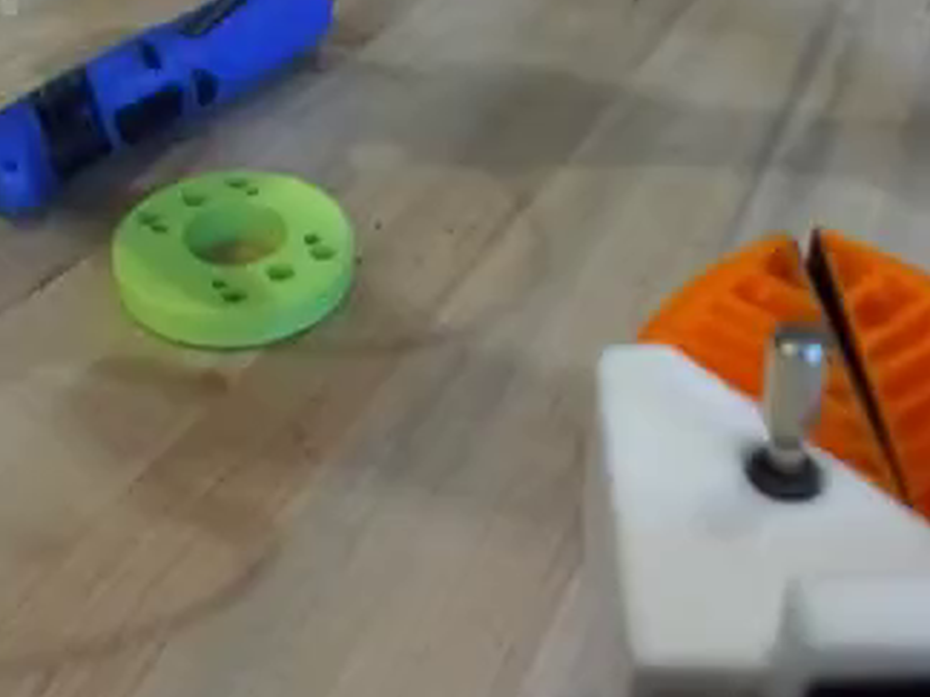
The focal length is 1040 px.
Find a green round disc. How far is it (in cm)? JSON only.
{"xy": [233, 253], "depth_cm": 41.2}
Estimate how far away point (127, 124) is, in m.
0.441
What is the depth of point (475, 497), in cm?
34.1
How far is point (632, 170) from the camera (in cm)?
50.3
